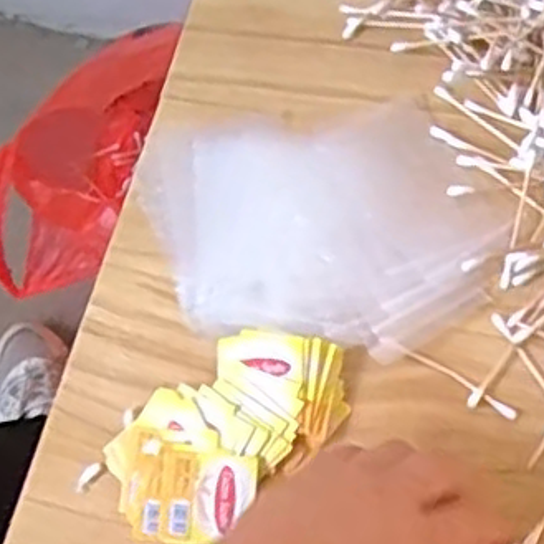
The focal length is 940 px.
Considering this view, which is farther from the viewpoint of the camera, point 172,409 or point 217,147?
point 217,147

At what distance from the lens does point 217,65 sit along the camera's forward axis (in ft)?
1.741

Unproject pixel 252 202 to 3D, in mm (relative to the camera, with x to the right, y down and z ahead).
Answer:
(-10, -35, 473)

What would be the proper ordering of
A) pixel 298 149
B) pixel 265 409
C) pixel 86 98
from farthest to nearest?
pixel 86 98
pixel 298 149
pixel 265 409

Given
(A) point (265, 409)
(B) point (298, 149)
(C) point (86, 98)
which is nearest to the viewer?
(A) point (265, 409)

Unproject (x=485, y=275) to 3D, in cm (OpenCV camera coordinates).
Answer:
(10.4, 0.2, 45.9)

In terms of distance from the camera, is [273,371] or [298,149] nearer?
[273,371]

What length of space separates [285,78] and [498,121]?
0.392ft

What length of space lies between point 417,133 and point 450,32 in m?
0.060

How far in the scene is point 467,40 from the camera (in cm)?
50.7

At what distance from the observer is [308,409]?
42.8cm

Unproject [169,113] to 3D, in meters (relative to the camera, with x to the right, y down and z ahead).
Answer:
(-0.056, -0.087, 0.515)

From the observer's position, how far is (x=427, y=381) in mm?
439

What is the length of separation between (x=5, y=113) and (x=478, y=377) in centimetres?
98.0

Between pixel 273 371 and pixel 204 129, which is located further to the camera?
pixel 204 129

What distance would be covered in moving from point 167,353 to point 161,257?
0.054 metres

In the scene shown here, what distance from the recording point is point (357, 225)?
0.469 metres

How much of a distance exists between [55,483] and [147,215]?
0.470ft

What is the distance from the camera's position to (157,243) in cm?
48.7

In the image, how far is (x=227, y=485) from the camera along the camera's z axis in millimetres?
419

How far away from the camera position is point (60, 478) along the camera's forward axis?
0.439 metres

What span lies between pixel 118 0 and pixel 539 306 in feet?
3.251

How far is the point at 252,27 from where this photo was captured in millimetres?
545
